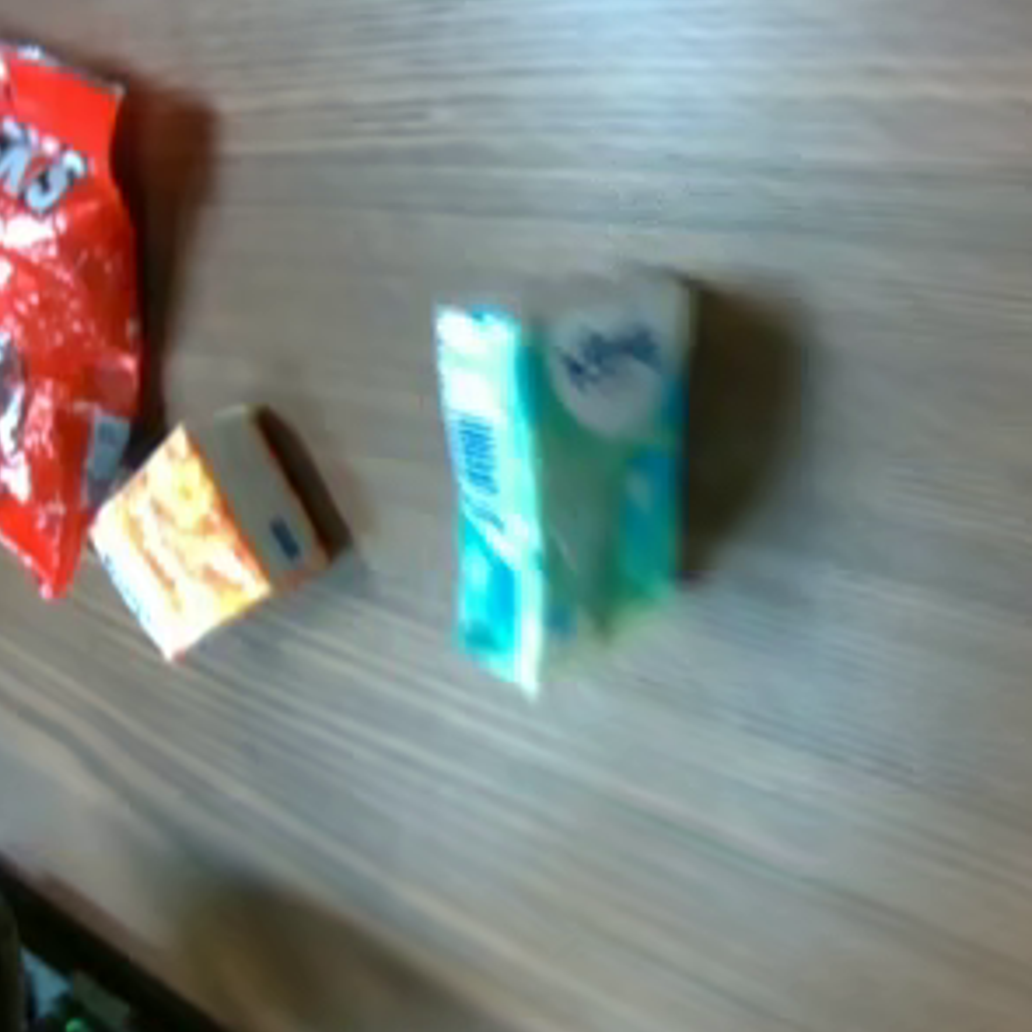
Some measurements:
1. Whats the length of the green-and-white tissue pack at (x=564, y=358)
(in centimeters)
It measures roughly 7.1 centimeters.
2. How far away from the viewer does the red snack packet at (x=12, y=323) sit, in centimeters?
Roughly 33.3 centimeters from the viewpoint.
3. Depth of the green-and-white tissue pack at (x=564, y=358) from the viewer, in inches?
Somewhere near 8.0 inches.
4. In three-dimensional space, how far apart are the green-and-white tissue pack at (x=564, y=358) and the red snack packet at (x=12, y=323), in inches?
~8.3 inches
